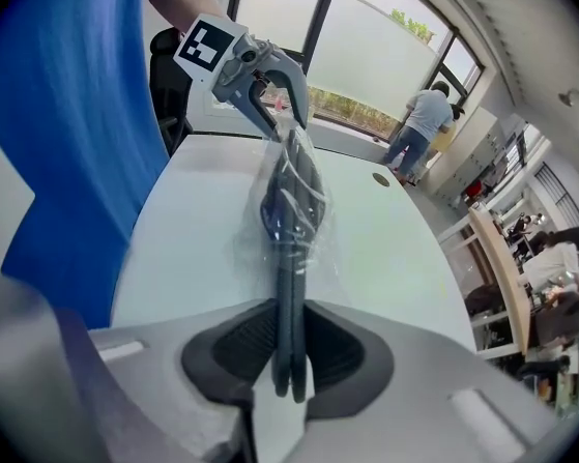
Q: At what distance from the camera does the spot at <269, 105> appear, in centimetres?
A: 163.8 cm
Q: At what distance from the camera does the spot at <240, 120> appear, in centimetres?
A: 150.0 cm
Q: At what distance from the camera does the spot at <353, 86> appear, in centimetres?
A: 147.8 cm
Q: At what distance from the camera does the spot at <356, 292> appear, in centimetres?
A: 20.0 cm
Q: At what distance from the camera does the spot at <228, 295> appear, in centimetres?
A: 16.2 cm
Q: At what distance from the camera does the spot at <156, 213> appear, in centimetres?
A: 18.7 cm
